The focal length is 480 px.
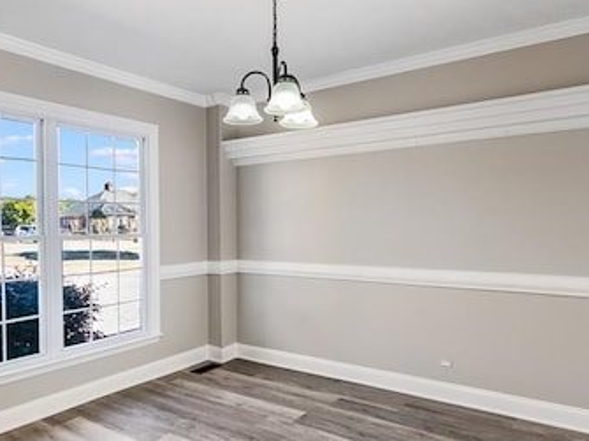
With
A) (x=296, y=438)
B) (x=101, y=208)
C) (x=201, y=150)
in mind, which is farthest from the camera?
(x=201, y=150)

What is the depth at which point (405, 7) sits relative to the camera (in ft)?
10.3

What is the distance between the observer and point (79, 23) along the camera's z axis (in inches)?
123

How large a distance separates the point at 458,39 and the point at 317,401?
2.99 m

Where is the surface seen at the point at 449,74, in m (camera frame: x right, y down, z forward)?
(1.20, -1.15, 3.90)

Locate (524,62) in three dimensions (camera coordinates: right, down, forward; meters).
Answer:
(1.65, -1.15, 3.63)

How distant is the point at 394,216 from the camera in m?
4.10

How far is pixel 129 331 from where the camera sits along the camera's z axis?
165 inches

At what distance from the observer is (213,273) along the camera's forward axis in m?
4.93

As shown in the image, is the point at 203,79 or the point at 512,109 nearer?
the point at 512,109

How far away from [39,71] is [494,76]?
3.43m

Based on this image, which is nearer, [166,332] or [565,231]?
[565,231]

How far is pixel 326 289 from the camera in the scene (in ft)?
14.6

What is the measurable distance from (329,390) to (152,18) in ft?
10.5

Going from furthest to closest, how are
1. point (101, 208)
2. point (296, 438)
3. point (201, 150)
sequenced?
point (201, 150) → point (101, 208) → point (296, 438)

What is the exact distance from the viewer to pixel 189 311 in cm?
472

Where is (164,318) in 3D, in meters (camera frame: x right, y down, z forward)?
(-1.26, 0.95, 4.44)

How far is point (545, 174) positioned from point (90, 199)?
3.51 meters

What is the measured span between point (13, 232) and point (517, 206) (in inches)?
145

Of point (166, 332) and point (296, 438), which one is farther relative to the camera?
point (166, 332)

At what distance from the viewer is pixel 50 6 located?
2.86 metres

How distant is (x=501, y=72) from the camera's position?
12.1 ft

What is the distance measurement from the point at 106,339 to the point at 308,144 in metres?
2.51
